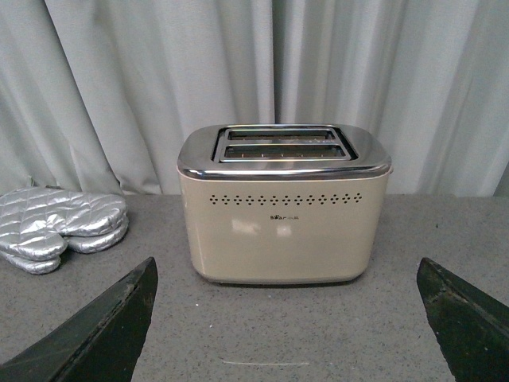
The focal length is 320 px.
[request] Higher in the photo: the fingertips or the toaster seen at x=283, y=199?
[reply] the toaster seen at x=283, y=199
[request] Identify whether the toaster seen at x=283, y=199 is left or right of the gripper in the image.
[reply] right
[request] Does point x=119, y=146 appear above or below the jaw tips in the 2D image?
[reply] above
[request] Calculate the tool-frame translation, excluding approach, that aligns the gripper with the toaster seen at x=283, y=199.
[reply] right 2.3 centimetres and down 10.9 centimetres
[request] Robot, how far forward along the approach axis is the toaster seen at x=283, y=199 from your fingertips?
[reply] 22.3 centimetres
